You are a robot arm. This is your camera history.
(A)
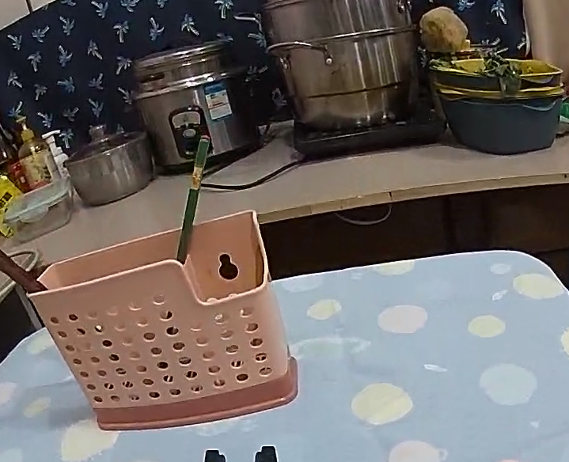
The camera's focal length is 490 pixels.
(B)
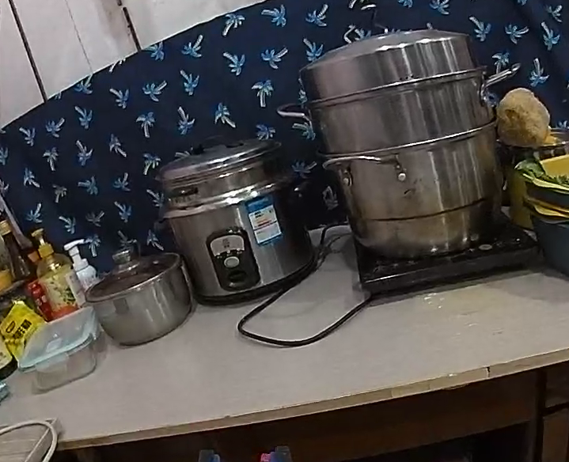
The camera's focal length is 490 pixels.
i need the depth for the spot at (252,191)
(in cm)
80.8

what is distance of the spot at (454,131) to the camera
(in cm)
64.4

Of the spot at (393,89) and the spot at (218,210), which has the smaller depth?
spot at (393,89)

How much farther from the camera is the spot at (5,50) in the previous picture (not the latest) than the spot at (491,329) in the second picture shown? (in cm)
58.7

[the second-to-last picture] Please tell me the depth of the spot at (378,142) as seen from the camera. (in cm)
87.4

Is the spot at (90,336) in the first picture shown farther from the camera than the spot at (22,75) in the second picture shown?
No

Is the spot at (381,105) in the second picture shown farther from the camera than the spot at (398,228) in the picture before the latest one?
No

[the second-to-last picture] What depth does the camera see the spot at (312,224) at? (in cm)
79.7

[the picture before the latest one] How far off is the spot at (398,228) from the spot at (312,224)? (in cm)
15.0

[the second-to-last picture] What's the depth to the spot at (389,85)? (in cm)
85.4

